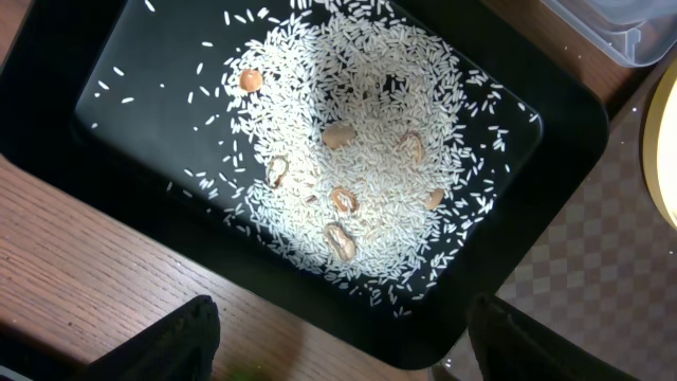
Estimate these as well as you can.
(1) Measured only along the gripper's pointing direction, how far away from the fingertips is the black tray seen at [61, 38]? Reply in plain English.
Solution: 110 mm.
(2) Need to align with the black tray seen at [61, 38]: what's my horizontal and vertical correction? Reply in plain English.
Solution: 136 mm to the left and 66 mm up.
